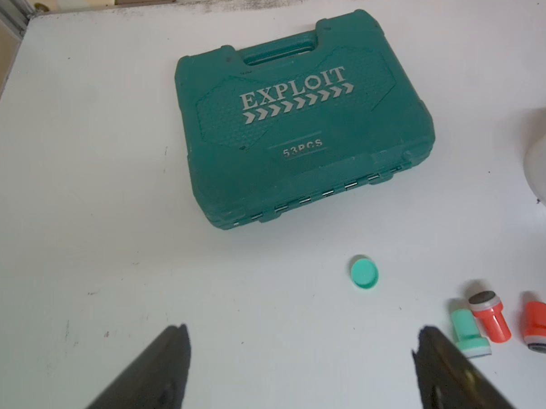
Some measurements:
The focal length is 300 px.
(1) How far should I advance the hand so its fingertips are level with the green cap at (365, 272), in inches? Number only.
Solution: 6.2
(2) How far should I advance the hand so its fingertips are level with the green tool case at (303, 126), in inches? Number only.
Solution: 8.9
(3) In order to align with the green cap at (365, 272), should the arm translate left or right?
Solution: right
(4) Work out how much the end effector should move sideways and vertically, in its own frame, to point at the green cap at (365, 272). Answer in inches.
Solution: 2.4 to the right and 5.0 down
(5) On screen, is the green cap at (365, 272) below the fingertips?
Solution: no
